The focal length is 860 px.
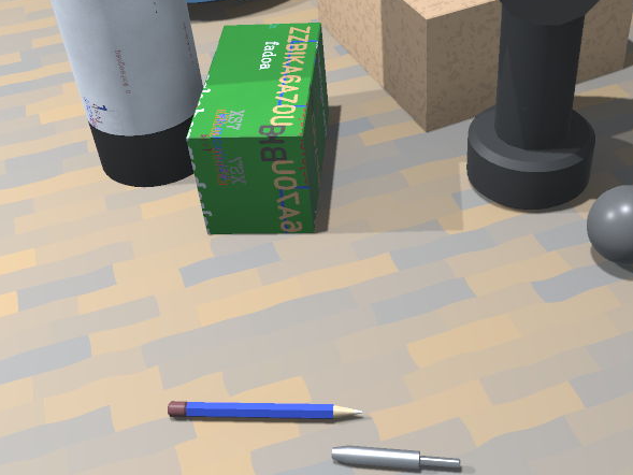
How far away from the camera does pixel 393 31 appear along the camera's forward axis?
1.870 ft

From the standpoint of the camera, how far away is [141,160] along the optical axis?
54.0 cm

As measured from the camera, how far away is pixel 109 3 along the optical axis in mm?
471

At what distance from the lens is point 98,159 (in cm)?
58.2

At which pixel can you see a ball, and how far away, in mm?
(628,225), 437 mm

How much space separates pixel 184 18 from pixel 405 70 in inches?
6.00

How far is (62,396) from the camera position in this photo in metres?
0.430

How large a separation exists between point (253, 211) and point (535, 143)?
0.167 meters

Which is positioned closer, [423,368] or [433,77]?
[423,368]

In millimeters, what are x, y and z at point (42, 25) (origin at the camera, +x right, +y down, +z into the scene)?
(-233, -181, 738)

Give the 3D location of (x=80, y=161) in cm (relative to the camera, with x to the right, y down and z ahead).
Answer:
(-15.9, -5.1, 58.2)

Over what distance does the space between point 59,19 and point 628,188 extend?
32.9 cm

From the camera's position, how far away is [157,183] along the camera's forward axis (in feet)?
1.812

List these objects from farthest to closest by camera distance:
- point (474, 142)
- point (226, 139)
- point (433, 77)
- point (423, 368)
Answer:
1. point (433, 77)
2. point (474, 142)
3. point (226, 139)
4. point (423, 368)

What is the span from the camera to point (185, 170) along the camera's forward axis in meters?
0.555

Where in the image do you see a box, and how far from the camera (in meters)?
(261, 130), 0.466 meters

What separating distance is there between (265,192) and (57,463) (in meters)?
0.181

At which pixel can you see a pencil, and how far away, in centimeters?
(258, 409), 40.5 centimeters

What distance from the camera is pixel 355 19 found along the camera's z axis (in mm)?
628

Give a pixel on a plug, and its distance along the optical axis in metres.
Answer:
[389,457], 0.378 metres

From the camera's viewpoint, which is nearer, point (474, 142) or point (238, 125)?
point (238, 125)
